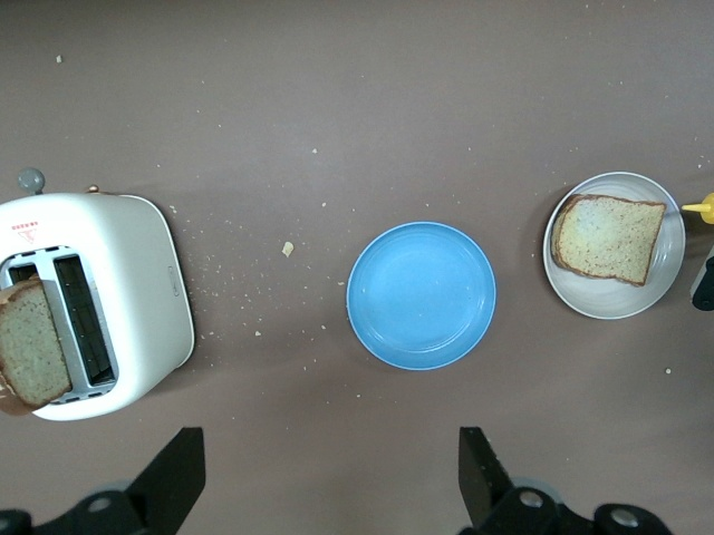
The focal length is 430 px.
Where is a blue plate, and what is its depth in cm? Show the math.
Location: (420, 294)
Edges: (346, 296), (495, 296)
Span in the image = 495 - 346 = 149 px
Actual span ≈ 20.1 cm
Distance = focal length · actual span / span in the image = 430 · 20.1 / 149 = 58.0 cm
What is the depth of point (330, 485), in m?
0.62
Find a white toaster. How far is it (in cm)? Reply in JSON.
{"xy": [134, 290], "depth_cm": 43.3}
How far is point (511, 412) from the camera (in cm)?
62.5
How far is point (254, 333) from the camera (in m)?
0.59
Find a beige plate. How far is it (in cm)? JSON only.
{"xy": [669, 280], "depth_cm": 59.2}
